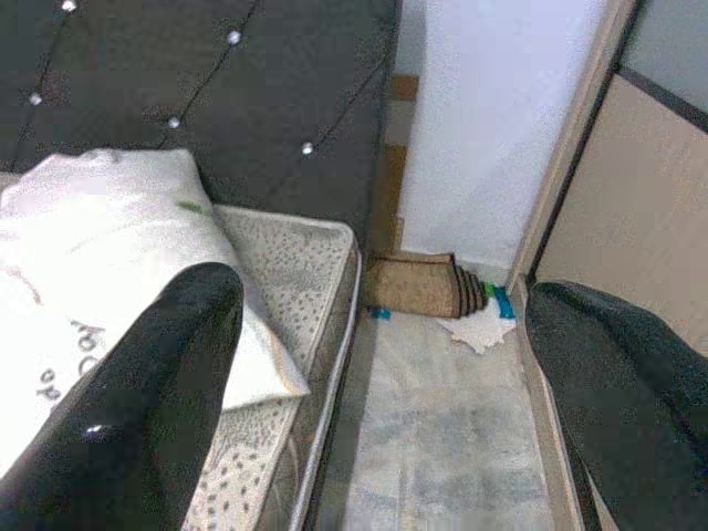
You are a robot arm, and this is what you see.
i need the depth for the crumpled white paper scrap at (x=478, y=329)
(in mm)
1217 mm or so.

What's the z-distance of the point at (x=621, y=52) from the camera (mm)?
Somewhere near 970 mm.

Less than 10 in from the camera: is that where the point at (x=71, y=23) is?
No

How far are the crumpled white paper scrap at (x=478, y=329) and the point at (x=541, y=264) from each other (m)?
About 0.242 m.

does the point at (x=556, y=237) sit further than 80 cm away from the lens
Yes

